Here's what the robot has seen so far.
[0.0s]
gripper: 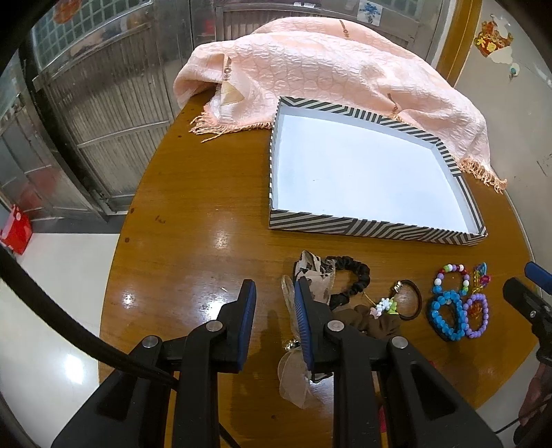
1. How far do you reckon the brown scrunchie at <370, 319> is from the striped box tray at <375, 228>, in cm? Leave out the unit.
9.6
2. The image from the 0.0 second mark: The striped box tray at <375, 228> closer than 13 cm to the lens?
No.
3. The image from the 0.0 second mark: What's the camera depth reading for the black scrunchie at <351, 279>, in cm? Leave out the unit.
20.1
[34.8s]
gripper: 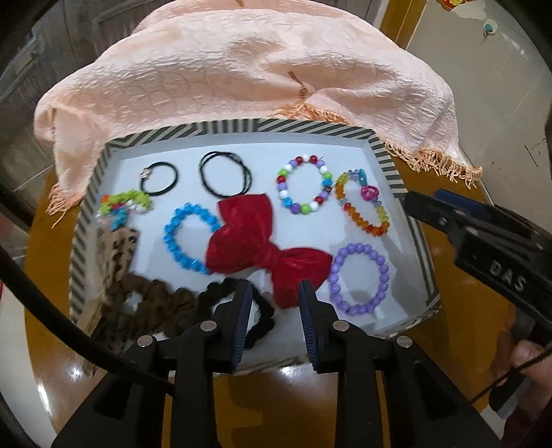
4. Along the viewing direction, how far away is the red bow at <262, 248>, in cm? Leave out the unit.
16.7
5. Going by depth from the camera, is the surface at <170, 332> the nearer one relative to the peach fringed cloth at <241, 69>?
Yes.
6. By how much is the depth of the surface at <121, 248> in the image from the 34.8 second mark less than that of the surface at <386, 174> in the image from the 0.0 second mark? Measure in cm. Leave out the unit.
12.2
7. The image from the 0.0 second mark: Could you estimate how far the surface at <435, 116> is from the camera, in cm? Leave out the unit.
31.1
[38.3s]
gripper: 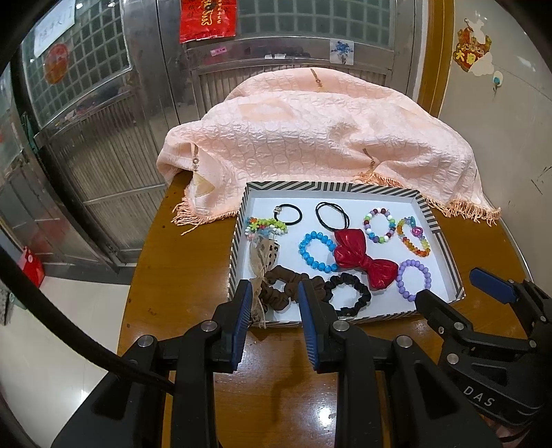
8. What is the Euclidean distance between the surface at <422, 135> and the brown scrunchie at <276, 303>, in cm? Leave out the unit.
42.3
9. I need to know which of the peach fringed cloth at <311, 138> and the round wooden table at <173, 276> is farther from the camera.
peach fringed cloth
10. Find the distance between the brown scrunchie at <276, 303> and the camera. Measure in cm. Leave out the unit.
23.8
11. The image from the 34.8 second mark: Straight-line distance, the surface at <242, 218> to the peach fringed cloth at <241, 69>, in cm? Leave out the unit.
19.0
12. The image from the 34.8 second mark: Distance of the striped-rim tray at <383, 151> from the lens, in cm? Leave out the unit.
21.9
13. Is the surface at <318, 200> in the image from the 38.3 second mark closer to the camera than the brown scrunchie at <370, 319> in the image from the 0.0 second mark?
No.
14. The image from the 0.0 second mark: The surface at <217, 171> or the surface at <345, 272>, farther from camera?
surface at <217, 171>
